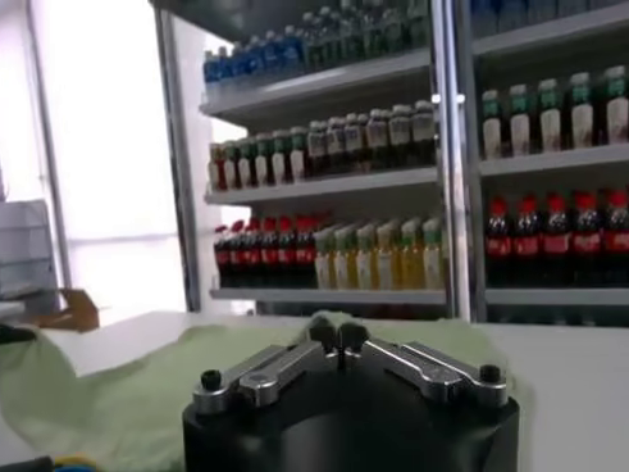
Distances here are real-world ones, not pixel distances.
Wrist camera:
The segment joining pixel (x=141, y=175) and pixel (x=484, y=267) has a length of 220 cm.
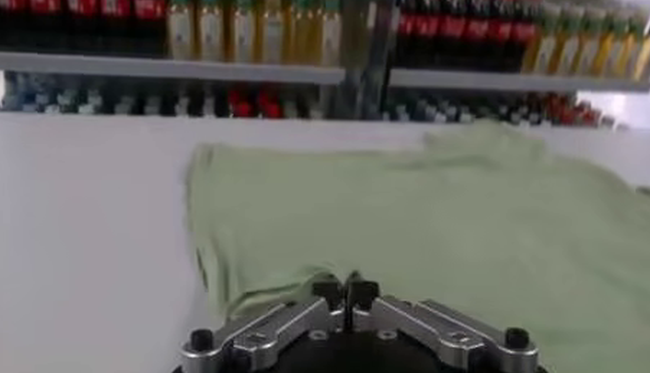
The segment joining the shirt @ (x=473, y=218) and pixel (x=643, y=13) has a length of 129 cm.
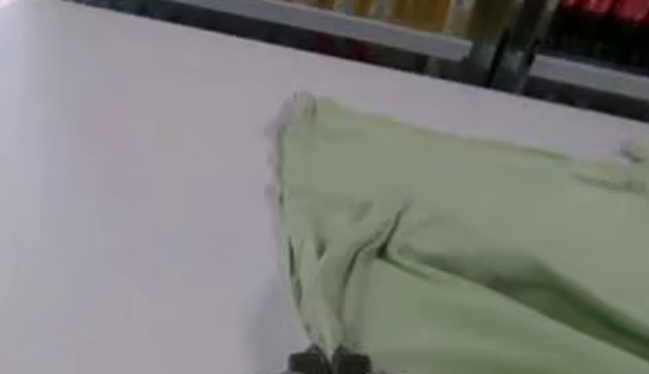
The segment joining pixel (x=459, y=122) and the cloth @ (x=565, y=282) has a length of 24 cm.
